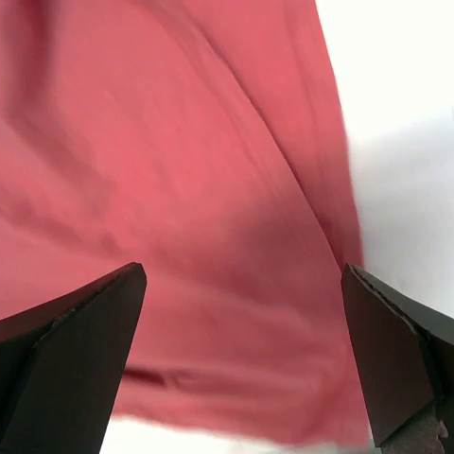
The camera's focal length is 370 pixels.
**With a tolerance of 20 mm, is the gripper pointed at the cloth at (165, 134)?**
nope

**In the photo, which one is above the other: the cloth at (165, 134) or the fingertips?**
the cloth at (165, 134)

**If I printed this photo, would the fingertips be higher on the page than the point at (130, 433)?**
yep

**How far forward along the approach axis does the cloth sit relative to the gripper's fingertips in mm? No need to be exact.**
approximately 115 mm

